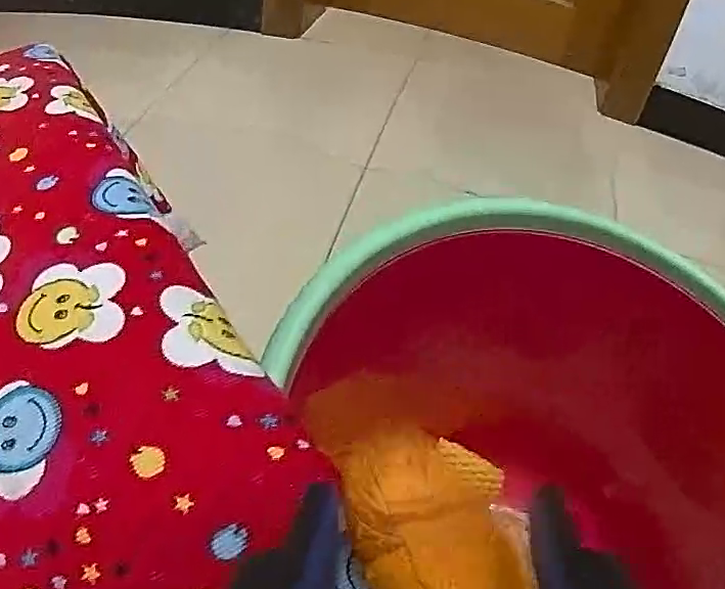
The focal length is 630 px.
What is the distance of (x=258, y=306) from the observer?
92.9 cm

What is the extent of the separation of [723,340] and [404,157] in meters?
1.00

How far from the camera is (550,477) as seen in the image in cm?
39.8

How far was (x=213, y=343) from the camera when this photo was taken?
0.18m

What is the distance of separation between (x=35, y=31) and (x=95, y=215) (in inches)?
67.13

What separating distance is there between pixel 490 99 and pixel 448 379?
1216 mm

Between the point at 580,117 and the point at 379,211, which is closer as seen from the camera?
the point at 379,211

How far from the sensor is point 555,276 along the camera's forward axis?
0.952ft

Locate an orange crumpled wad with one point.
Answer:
[440,533]

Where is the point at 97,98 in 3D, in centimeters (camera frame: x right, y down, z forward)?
(-60.4, -44.3, 128.6)

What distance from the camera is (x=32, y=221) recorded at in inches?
8.21

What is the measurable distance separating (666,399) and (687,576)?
10.2 cm

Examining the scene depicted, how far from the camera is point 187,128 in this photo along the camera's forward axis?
1.23 metres

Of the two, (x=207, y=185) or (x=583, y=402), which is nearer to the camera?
(x=583, y=402)

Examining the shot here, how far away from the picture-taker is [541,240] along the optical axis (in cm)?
27.9

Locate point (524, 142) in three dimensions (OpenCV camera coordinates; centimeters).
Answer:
(34.4, -33.5, 131.3)

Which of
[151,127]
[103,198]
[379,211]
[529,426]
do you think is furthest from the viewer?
[151,127]

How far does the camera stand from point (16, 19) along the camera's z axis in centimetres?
155.1
